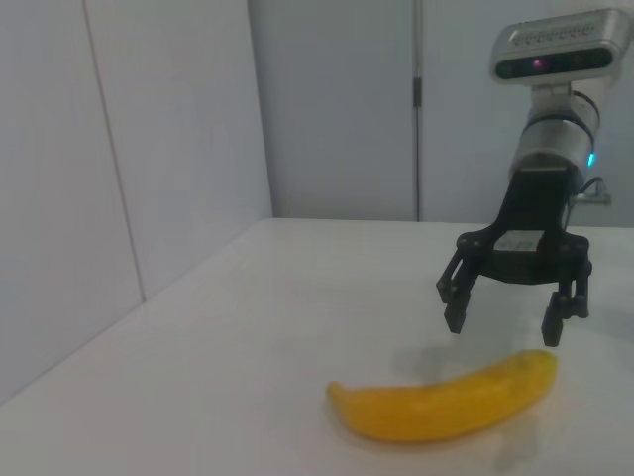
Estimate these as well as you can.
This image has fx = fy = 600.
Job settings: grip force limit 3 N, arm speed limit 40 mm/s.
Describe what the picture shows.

A robot arm with a black two-fingered gripper hovers over a yellow banana-shaped object on a white surface, with pale panels behind it.

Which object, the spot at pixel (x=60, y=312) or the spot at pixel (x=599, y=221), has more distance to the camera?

the spot at pixel (x=599, y=221)

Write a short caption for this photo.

Robot gripper above a yellow banana

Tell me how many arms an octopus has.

An octopus has eight arms.

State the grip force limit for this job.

The grip force limit is 3 N.

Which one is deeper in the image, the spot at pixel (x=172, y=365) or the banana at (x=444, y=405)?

the spot at pixel (x=172, y=365)

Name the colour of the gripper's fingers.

Black

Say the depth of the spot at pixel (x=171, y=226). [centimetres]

around 73.7 cm

